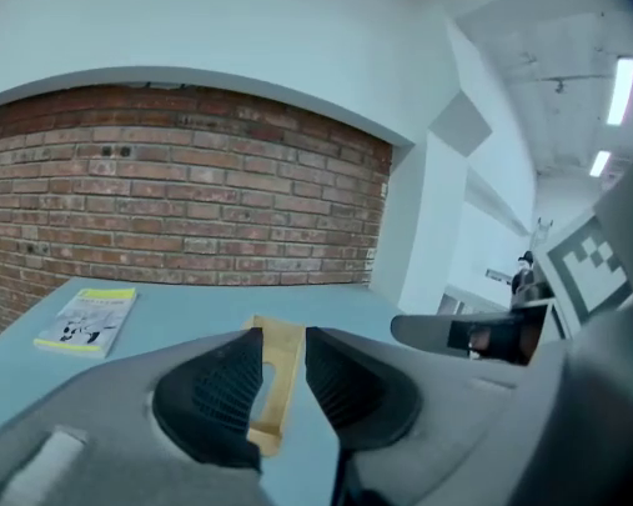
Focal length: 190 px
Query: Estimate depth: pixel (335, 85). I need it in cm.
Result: 48.6 cm
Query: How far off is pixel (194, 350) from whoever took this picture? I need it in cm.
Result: 6.9 cm
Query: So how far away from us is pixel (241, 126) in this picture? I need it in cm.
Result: 51.3 cm
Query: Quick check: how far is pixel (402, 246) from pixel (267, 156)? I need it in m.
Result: 0.663 m
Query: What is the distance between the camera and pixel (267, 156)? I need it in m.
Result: 0.585 m
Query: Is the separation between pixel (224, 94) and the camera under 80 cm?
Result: yes
